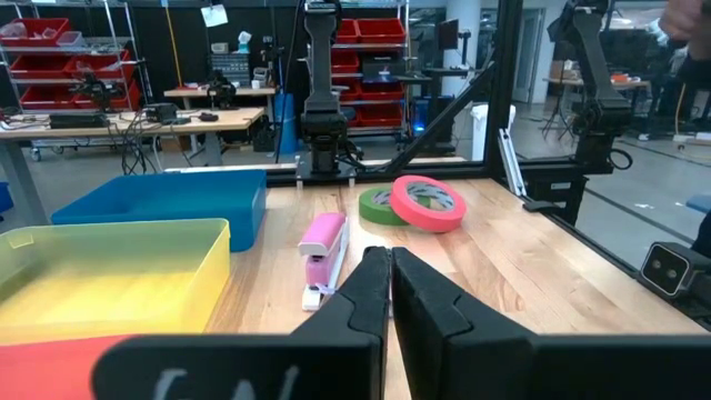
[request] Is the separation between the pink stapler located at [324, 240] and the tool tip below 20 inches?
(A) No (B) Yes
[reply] (B) Yes
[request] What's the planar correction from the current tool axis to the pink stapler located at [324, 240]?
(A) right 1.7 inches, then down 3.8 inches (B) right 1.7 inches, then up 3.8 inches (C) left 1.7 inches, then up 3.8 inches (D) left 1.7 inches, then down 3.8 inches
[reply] (D) left 1.7 inches, then down 3.8 inches
